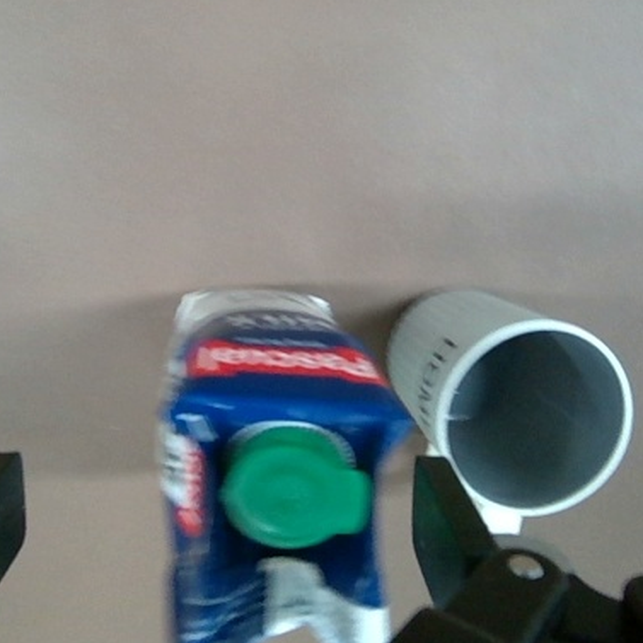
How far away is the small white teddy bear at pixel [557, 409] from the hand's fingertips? small white teddy bear not found
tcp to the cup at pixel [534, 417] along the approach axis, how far 153 mm
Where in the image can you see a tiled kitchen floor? can't see any tiled kitchen floor
